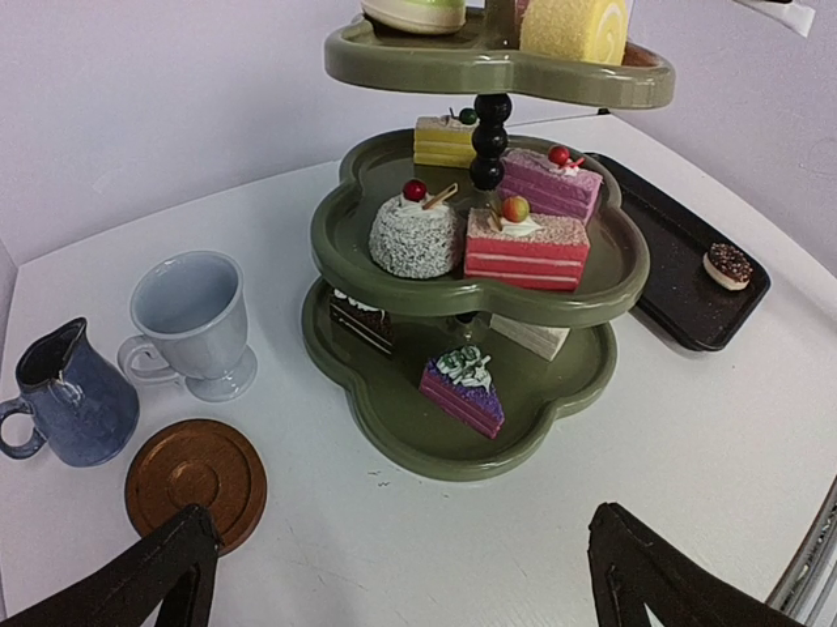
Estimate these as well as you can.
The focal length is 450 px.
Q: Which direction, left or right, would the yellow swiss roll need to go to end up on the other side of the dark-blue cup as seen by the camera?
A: left
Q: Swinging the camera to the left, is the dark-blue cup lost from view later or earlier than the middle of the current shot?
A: later
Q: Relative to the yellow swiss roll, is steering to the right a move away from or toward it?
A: toward
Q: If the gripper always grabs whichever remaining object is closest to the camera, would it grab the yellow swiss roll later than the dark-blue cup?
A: no
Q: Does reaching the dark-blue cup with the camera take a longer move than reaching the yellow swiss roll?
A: yes
